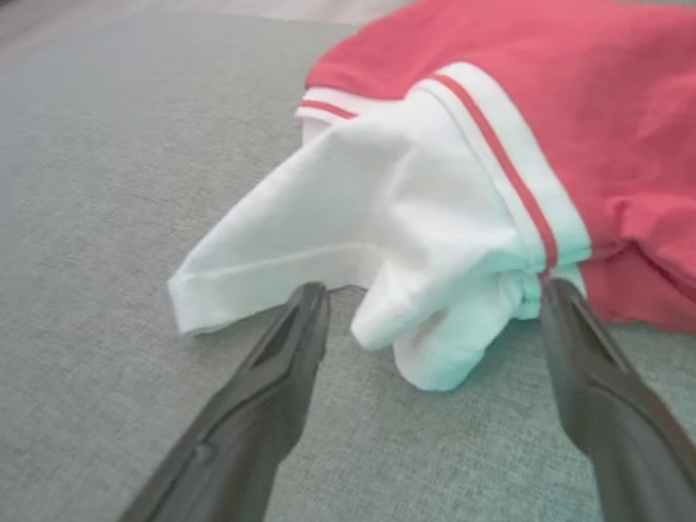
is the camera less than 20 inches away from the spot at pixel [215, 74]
Yes.

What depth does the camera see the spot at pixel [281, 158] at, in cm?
24.5 centimetres.

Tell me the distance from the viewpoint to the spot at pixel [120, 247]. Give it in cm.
22.7 centimetres.

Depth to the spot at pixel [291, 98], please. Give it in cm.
28.6 centimetres.

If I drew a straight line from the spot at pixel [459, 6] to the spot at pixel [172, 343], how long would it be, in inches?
6.4 inches.

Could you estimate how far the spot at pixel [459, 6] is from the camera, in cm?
19.8 centimetres.

